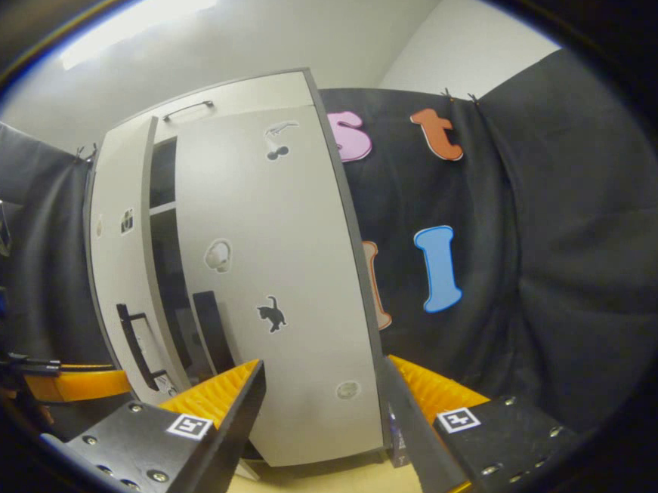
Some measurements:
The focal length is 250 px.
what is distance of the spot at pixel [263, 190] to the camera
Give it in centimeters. Around 37.2 cm.
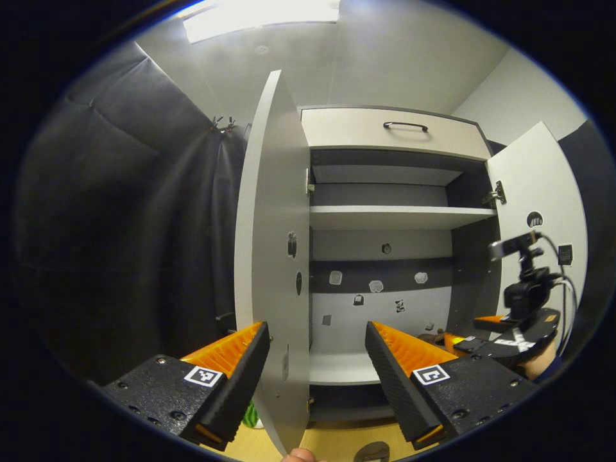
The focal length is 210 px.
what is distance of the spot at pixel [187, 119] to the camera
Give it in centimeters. Around 63.2 cm.
